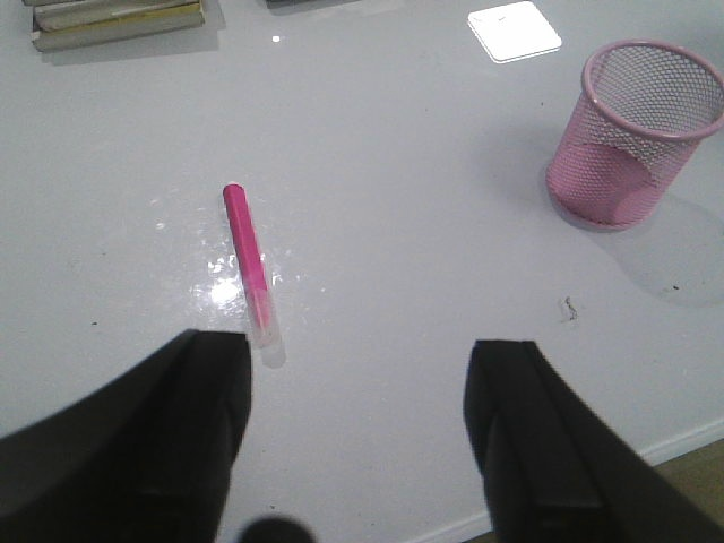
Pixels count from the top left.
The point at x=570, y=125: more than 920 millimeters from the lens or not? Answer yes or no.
No

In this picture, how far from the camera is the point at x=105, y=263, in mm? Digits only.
395

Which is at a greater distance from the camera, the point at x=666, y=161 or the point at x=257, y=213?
point at x=257, y=213

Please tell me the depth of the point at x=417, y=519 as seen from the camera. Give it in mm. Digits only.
305

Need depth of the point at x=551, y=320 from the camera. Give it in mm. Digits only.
369

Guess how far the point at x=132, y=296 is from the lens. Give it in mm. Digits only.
380

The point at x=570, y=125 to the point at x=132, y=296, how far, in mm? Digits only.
323

